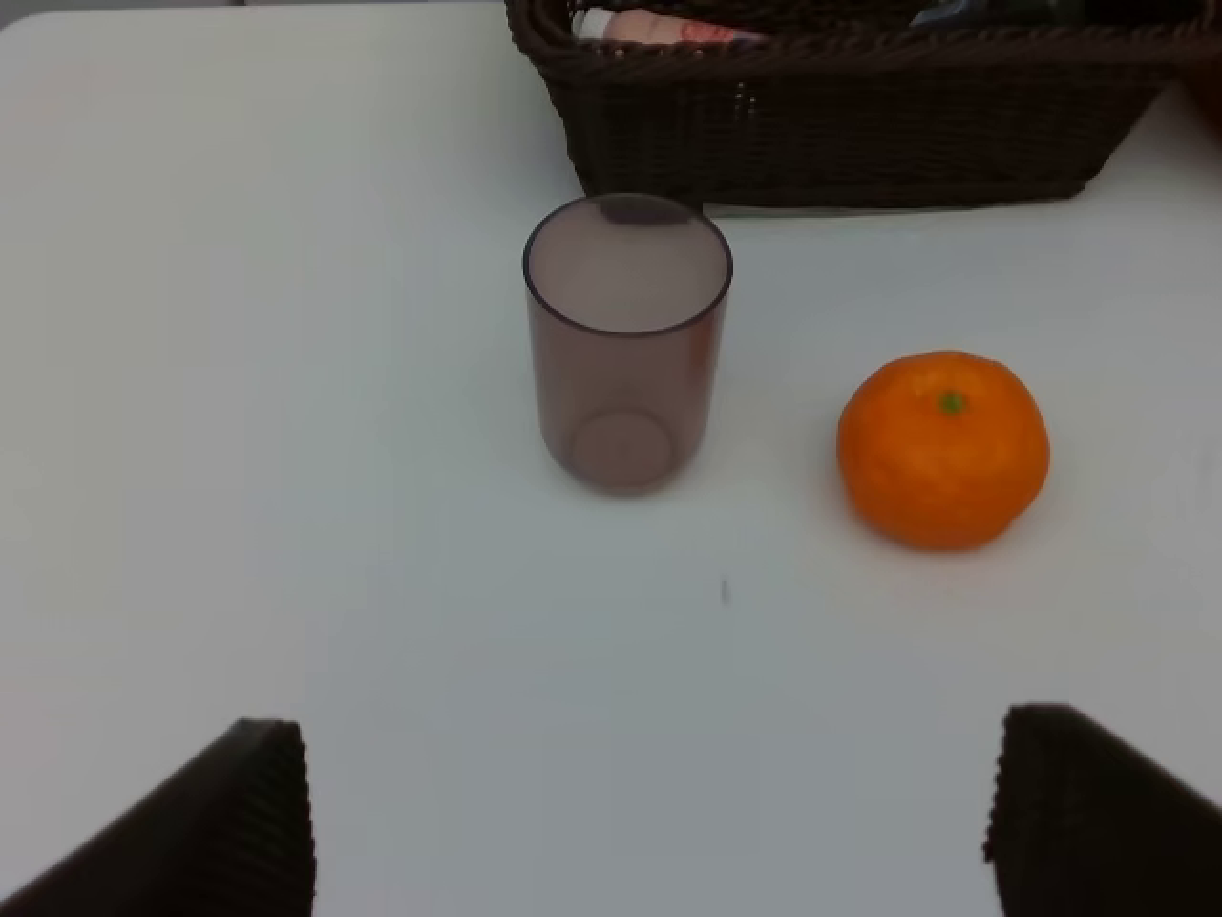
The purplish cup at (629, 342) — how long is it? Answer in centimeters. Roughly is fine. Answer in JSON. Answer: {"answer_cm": 11}
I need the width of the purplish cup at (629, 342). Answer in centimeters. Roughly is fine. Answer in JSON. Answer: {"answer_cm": 6}
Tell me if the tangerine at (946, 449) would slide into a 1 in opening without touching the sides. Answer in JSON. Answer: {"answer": false}
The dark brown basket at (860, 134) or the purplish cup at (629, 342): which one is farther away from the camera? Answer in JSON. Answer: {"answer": "dark brown basket"}
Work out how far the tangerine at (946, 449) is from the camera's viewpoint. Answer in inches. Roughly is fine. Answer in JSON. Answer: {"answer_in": 16}
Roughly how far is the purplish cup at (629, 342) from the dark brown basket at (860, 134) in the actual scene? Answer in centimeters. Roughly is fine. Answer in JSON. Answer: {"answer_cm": 19}
